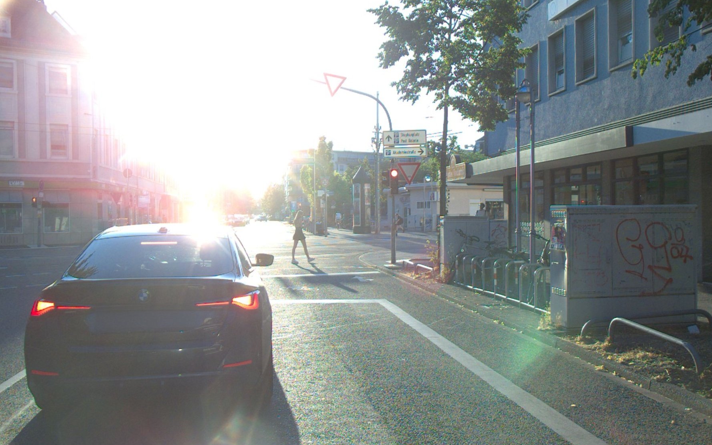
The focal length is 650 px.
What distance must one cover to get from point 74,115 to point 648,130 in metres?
36.6

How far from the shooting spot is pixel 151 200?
185 feet

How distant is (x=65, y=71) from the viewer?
132ft

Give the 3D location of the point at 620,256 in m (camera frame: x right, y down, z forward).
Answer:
(3.66, 0.45, 8.87)

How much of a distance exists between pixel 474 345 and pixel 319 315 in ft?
10.3

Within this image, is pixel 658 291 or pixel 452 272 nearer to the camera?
pixel 658 291

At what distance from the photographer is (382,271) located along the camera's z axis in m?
19.4

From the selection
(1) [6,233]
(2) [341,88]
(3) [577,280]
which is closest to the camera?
(3) [577,280]

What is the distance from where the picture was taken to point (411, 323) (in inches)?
384

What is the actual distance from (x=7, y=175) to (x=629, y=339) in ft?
128

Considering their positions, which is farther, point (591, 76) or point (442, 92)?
point (591, 76)

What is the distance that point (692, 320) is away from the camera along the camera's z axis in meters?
9.03

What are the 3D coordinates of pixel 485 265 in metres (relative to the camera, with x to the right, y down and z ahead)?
(3.07, 0.97, 15.22)

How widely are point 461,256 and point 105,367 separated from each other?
11.2 metres

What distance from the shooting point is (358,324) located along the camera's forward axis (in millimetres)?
9566

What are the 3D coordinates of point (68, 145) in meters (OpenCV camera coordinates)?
(-17.75, -4.55, 40.49)

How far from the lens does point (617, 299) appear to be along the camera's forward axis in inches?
349

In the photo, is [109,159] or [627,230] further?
[109,159]

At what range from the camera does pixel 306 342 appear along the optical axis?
8029 mm

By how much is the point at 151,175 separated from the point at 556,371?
61191mm

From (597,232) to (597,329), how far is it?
4.12 ft

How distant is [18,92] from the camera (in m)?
38.9

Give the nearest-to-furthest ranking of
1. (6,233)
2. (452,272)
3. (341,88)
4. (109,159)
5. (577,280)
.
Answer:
1. (577,280)
2. (452,272)
3. (341,88)
4. (6,233)
5. (109,159)
